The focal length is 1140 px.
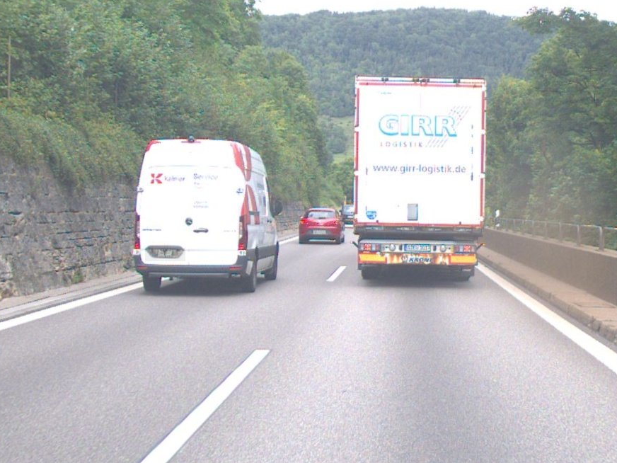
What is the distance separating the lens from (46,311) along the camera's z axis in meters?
16.7

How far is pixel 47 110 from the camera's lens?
22.7m

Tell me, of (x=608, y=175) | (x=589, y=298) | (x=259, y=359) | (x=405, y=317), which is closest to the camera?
(x=259, y=359)

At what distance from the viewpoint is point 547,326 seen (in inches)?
591

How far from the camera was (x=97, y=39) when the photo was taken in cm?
2821

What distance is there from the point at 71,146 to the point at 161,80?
10434mm

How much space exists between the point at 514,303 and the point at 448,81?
183 inches

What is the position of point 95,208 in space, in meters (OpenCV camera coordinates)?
(-4.34, -0.45, 23.99)

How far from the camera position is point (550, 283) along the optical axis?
2139cm

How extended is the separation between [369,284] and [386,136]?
10.7 ft

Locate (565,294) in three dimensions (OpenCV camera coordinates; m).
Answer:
(4.24, 0.99, 18.57)

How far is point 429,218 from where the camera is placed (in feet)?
70.3

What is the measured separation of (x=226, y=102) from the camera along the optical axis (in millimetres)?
46570

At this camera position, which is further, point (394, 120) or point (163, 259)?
point (394, 120)

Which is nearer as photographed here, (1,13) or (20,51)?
(1,13)

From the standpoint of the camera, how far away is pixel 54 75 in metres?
23.5

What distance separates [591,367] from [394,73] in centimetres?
1110

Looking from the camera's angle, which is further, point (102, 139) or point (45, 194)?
point (102, 139)

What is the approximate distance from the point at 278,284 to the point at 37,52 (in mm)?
6355

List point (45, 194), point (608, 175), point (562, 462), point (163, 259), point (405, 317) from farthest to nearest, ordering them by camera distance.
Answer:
1. point (608, 175)
2. point (45, 194)
3. point (163, 259)
4. point (405, 317)
5. point (562, 462)

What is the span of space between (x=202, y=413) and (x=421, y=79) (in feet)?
45.0

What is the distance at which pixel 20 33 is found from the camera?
71.3 ft

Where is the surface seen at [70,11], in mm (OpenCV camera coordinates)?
(-5131, -4545, 25319)
